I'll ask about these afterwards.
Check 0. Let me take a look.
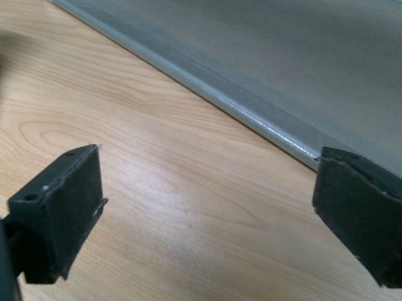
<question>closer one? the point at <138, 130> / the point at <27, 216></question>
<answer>I'd say the point at <27, 216>.</answer>
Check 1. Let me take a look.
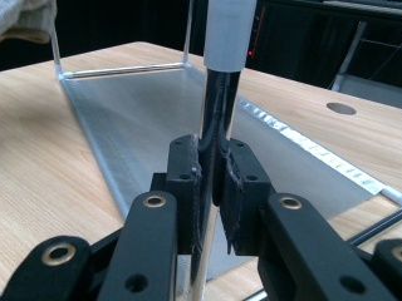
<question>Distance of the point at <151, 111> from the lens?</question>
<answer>About 413 millimetres from the camera.</answer>
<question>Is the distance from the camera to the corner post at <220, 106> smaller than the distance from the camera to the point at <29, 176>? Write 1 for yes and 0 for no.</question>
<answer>1</answer>
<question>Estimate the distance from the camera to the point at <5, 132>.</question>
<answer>Roughly 326 millimetres.</answer>
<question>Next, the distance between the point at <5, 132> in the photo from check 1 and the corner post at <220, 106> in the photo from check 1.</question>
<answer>That's roughly 347 millimetres.</answer>
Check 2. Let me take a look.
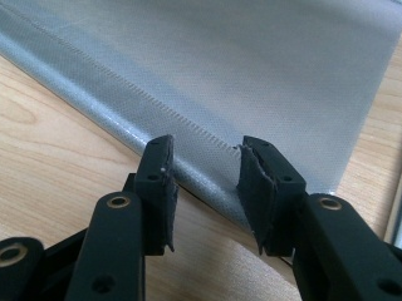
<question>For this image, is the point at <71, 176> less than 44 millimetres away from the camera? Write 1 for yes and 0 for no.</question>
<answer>0</answer>
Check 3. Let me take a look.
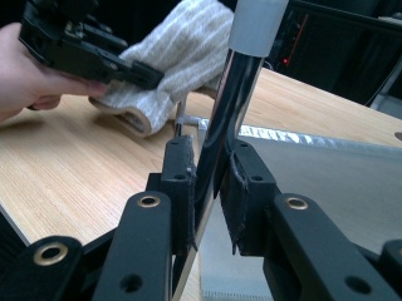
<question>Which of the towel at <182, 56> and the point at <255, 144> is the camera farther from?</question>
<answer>I think the point at <255, 144>.</answer>
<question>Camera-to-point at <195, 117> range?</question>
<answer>I'd say 389 millimetres.</answer>
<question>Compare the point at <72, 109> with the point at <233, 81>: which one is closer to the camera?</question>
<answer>It looks like the point at <233, 81> is nearer.</answer>
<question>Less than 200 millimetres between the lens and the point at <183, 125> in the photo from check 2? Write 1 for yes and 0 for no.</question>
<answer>1</answer>
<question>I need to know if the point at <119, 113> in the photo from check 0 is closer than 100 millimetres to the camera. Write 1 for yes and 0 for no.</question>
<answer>0</answer>
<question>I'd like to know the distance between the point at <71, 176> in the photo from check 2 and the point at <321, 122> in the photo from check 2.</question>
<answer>Estimated: 119 millimetres.</answer>
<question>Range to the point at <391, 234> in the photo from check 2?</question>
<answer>The camera is 102 millimetres from the point at <391, 234> in the photo from check 2.</answer>
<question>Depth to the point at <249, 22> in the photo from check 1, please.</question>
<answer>Depth: 76 millimetres.</answer>
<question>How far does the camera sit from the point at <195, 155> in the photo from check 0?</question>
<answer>167 millimetres, roughly.</answer>
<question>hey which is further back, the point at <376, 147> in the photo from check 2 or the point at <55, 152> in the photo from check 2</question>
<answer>The point at <376, 147> in the photo from check 2 is further away.</answer>
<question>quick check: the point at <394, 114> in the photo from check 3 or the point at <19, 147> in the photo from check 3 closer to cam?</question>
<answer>It looks like the point at <19, 147> in the photo from check 3 is nearer.</answer>
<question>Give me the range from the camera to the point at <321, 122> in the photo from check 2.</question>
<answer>Roughly 139 millimetres.</answer>
